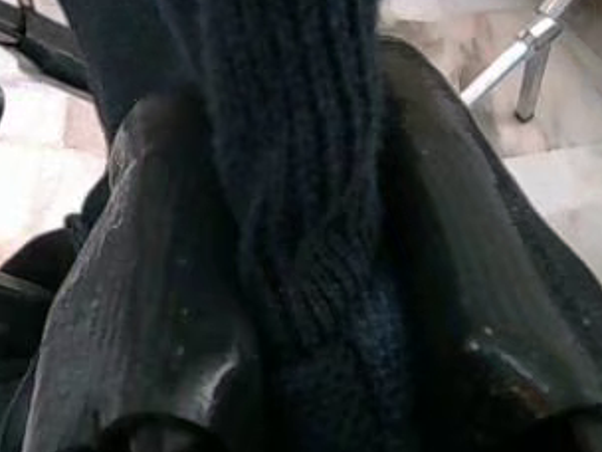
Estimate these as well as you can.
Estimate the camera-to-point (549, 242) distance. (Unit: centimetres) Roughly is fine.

7 centimeters

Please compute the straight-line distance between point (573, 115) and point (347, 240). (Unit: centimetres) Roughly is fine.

128 centimeters

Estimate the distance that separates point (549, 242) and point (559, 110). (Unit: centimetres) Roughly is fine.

126 centimeters

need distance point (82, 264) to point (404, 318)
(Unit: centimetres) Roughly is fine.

3 centimeters

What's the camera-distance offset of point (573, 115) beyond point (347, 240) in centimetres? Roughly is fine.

120 centimeters

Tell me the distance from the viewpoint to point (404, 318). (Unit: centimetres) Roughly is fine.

6 centimeters

